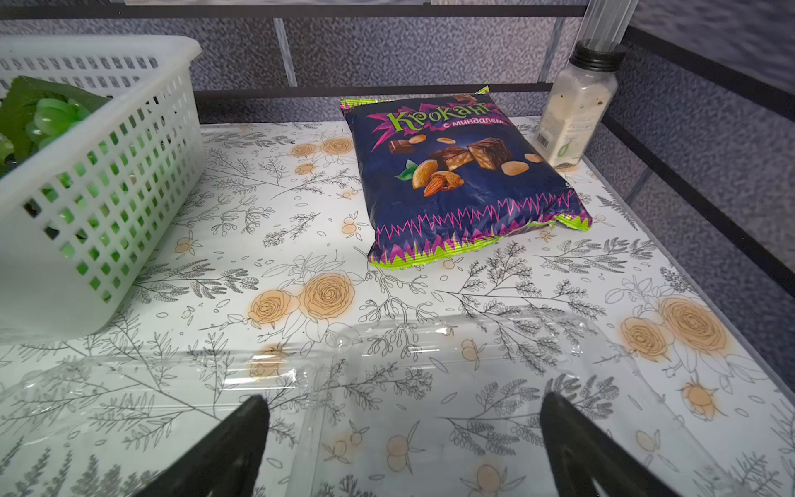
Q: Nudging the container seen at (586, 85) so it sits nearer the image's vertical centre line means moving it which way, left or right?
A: Left.
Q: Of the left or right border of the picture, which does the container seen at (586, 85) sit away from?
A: Left.
